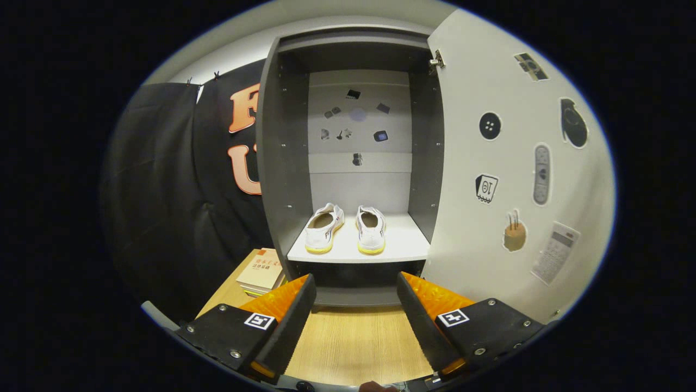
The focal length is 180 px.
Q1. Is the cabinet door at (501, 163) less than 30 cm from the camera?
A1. Yes.

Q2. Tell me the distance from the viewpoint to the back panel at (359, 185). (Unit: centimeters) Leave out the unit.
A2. 58.4

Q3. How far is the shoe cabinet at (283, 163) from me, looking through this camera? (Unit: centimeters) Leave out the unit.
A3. 36.8

